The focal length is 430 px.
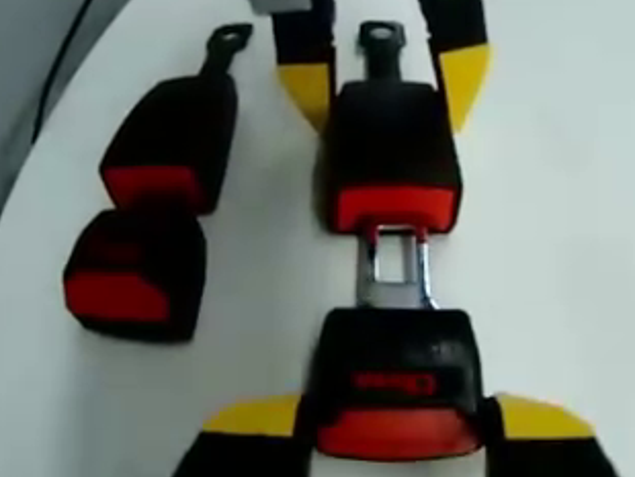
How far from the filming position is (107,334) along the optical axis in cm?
15.9

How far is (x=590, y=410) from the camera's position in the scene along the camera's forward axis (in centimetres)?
12.5

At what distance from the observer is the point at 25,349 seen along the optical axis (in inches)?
6.21

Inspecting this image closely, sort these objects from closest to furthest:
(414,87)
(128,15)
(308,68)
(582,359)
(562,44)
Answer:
1. (582,359)
2. (308,68)
3. (414,87)
4. (562,44)
5. (128,15)

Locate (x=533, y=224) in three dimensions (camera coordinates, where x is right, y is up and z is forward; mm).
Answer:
(92, 5, 169)

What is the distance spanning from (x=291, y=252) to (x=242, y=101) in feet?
0.33

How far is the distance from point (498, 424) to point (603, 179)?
15.4 centimetres

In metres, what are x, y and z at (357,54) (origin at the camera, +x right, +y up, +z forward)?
(0.022, 0.110, 0.242)

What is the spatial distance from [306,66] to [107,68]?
0.607 feet

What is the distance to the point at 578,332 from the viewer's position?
0.14 m

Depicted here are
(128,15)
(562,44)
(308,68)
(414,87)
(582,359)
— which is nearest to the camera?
(582,359)

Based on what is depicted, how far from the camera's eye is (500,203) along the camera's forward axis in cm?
17.7

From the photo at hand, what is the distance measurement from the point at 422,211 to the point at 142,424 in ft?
0.43

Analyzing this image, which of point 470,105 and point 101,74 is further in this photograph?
point 101,74

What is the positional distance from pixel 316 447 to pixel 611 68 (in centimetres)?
28.8

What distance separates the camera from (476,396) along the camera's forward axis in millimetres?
113

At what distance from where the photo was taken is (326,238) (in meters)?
0.17

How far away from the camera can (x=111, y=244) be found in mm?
146

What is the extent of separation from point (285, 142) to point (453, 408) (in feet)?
0.47

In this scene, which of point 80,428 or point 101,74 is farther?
point 101,74

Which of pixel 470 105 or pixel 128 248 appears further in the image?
pixel 470 105

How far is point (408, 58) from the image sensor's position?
0.24 metres

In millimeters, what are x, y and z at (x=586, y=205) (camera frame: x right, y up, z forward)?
(123, 14, 171)
